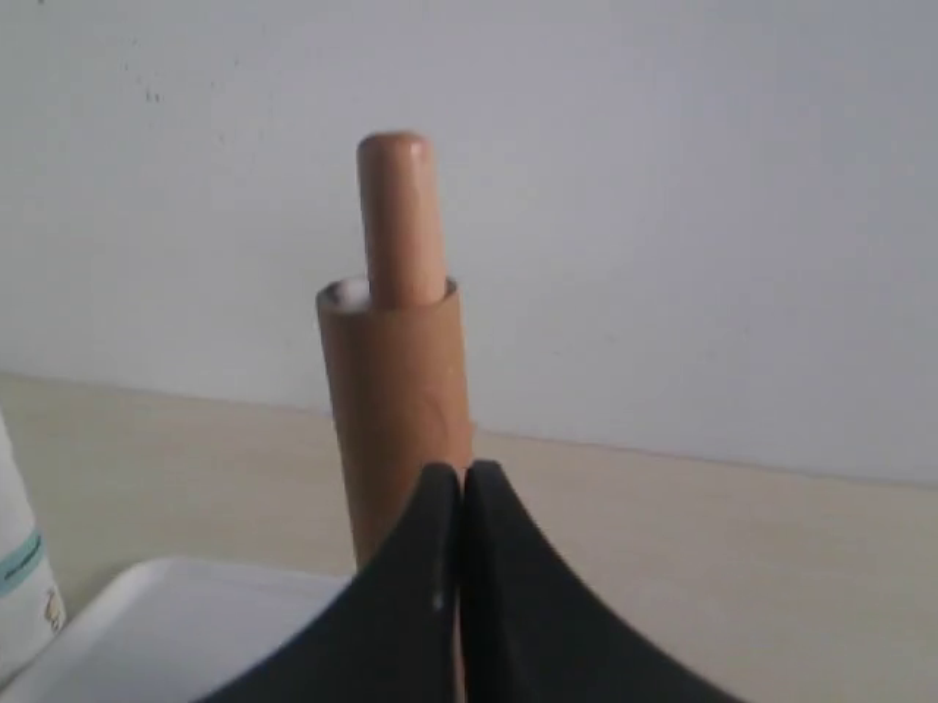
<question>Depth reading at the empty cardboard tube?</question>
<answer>About 0.235 metres</answer>
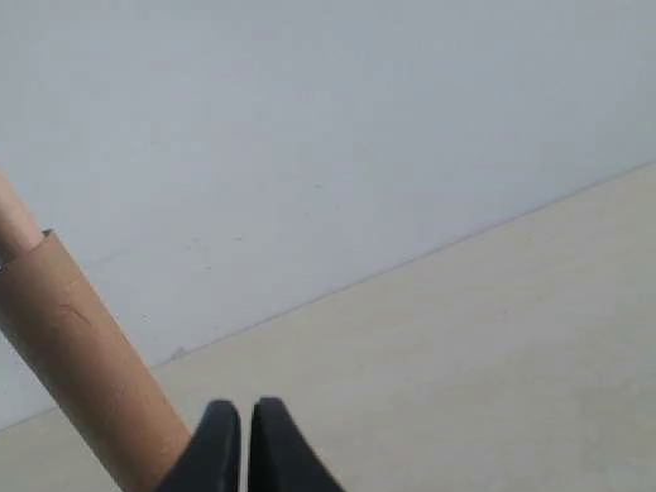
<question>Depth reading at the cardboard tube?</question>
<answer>About 0.311 metres</answer>
